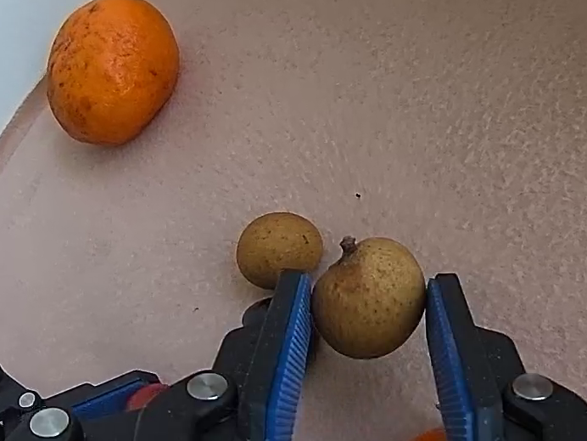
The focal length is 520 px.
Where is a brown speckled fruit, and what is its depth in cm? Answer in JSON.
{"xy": [369, 299], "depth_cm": 12.0}
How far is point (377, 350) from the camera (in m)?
0.121
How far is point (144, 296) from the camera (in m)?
0.187
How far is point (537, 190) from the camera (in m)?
0.149
